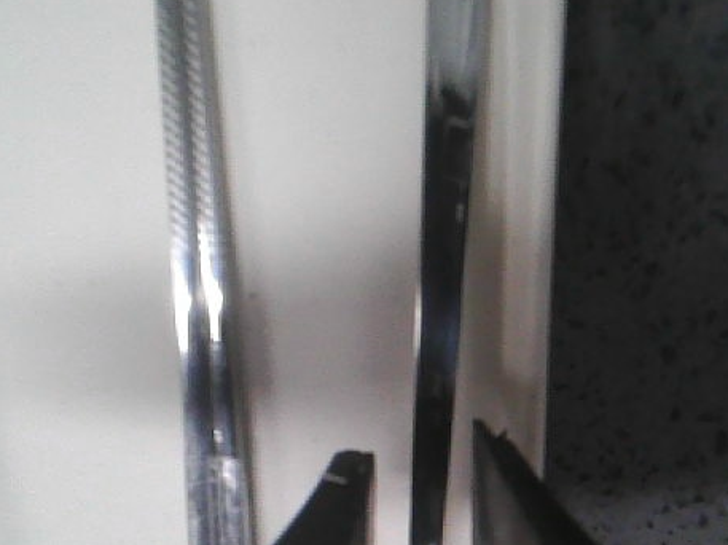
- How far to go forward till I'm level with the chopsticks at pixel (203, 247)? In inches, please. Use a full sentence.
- In the pointing direction, the distance still to close between the jaws and the chopsticks at pixel (203, 247) is 1.1 inches.
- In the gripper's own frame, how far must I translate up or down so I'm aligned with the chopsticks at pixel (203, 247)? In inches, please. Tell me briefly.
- Move 1.2 inches up.
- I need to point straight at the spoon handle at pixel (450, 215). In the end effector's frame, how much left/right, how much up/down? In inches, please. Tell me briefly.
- Shift 0.1 inches to the right and 1.5 inches up.
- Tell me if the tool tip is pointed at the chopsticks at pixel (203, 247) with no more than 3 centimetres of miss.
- No.
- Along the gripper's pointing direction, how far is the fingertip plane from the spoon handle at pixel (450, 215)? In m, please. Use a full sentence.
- The forward offset of the spoon handle at pixel (450, 215) from the gripper's fingertips along the gripper's pointing direction is 0.028 metres.
